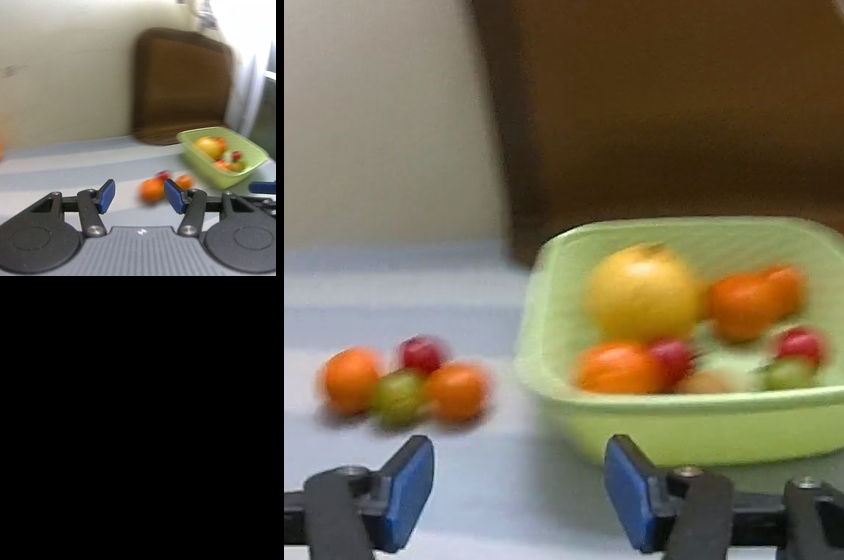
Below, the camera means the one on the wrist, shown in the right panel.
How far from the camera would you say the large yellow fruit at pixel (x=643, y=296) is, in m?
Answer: The depth is 0.254 m.
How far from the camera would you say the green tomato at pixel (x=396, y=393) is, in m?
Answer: The depth is 0.256 m.
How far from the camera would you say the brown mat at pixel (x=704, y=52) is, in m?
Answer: The depth is 0.303 m.
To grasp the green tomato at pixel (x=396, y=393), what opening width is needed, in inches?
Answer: 1.0 in, roughly.
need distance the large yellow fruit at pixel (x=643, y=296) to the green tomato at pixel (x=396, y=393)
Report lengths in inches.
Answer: Just about 4.9 in.
